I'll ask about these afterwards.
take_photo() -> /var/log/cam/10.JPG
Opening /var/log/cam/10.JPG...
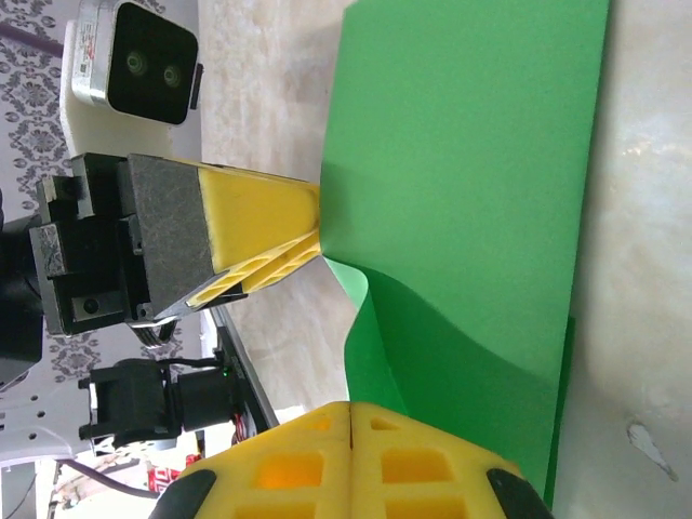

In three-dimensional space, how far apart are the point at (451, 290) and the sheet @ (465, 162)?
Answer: 3.7 centimeters
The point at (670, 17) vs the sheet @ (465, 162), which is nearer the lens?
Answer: the point at (670, 17)
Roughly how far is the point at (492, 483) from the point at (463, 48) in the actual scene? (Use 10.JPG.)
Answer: 11.2 centimeters
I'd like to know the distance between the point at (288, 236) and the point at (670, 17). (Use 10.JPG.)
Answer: 11.2 centimeters
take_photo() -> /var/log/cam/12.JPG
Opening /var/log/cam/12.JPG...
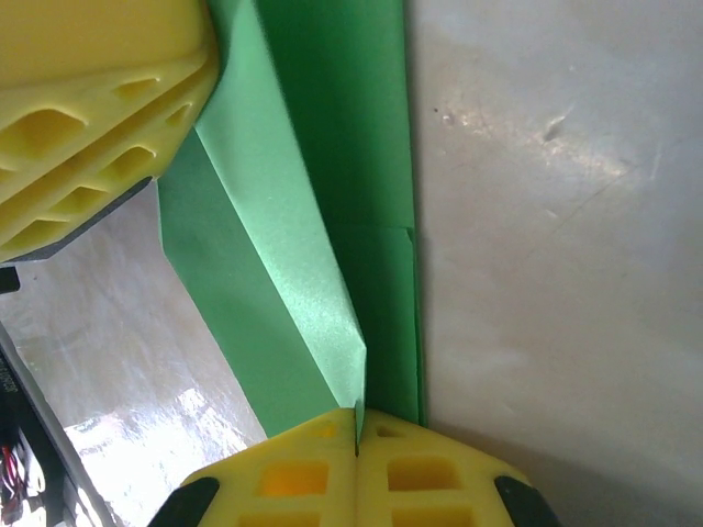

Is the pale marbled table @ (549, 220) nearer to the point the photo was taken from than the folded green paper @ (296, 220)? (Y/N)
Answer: Y
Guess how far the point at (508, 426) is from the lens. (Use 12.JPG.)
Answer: 7.3 centimeters
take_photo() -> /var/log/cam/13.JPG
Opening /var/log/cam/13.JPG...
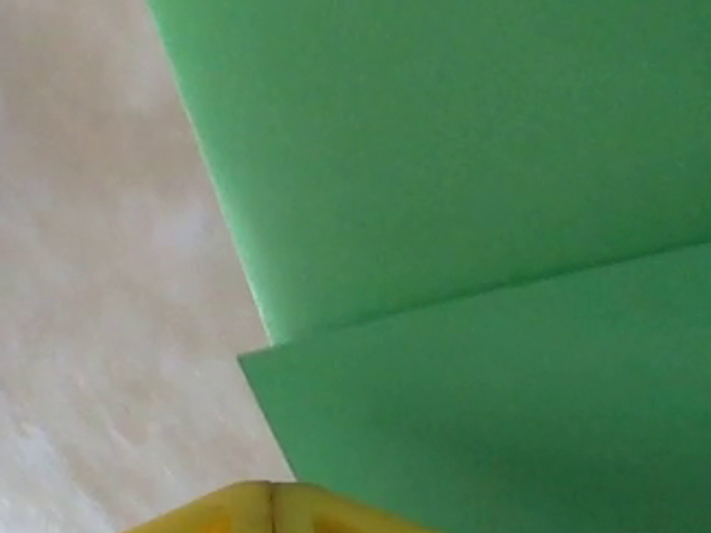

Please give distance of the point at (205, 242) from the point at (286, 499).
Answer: 6.5 centimeters
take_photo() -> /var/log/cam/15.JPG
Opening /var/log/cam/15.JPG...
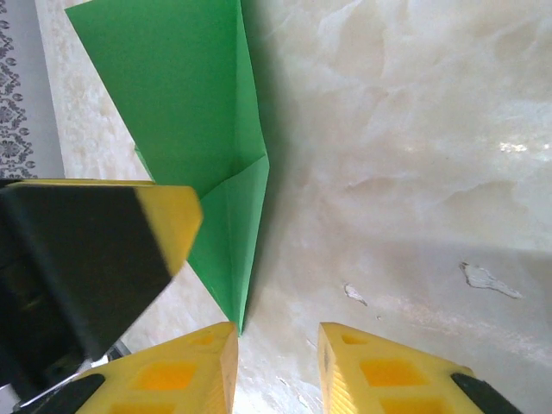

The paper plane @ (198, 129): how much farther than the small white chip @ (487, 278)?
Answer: 6.8 centimeters
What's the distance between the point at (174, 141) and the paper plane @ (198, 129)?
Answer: 1.4 centimeters
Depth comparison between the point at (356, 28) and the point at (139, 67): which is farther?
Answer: the point at (139, 67)
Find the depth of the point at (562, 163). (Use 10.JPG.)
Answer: 9.9 centimeters
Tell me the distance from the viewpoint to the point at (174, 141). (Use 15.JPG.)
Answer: 16.7 centimeters
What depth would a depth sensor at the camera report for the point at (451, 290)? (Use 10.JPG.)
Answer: 12.7 centimeters
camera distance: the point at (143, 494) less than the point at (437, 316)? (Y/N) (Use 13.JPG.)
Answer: N
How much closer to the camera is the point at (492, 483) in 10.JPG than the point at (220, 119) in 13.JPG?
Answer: 7.2 centimeters
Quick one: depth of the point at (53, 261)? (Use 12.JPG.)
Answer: 21.2 centimeters
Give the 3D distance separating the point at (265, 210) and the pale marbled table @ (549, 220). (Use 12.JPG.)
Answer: 5.5 centimeters
